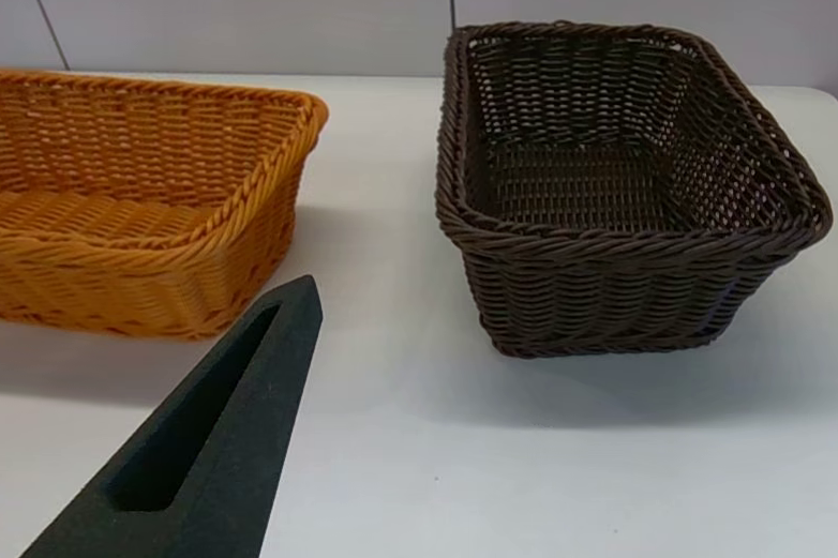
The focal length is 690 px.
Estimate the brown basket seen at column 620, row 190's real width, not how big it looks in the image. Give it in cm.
approx. 19.7 centimetres
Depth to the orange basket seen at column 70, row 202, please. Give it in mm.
approx. 504 millimetres
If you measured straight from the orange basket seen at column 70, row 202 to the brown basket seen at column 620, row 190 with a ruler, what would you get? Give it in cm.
approx. 40.8 centimetres
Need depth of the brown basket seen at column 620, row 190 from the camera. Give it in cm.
approx. 52.9 centimetres
